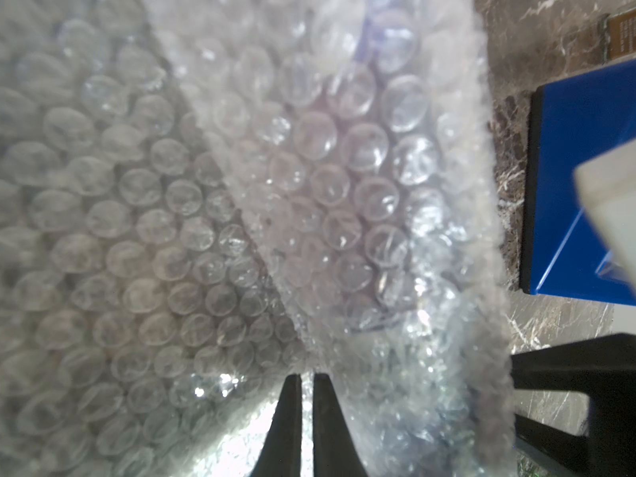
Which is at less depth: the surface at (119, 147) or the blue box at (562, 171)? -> The surface at (119, 147).
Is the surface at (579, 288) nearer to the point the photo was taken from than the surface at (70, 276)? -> No.
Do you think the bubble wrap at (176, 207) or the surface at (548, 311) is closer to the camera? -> The bubble wrap at (176, 207).
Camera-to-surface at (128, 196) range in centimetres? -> 6.9 centimeters.
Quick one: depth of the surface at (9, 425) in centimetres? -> 6.0 centimeters.
